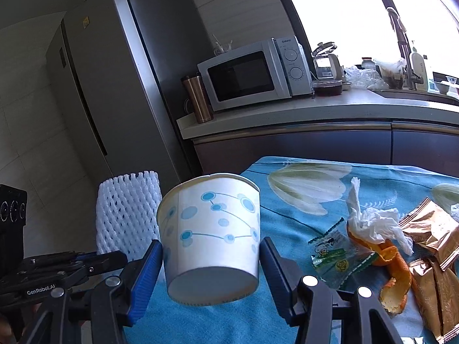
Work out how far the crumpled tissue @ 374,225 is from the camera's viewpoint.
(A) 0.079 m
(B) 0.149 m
B
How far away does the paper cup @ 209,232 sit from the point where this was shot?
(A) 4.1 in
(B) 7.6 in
A
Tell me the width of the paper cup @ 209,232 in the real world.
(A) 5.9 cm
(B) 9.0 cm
A
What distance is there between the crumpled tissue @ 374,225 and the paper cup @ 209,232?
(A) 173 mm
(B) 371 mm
A
